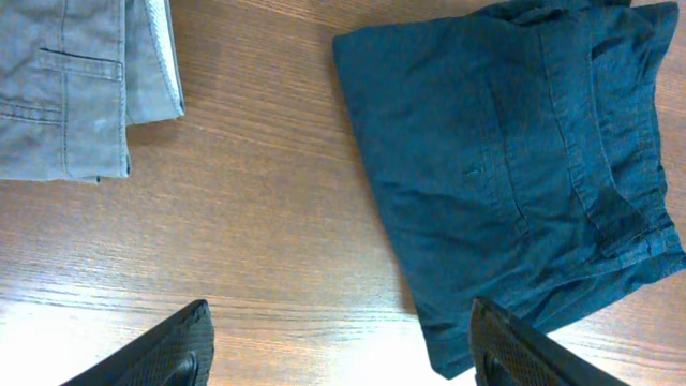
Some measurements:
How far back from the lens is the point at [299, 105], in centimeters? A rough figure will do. About 29 cm
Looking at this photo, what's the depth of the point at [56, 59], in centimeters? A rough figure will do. About 22 cm
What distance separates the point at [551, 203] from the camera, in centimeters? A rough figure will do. About 32 cm
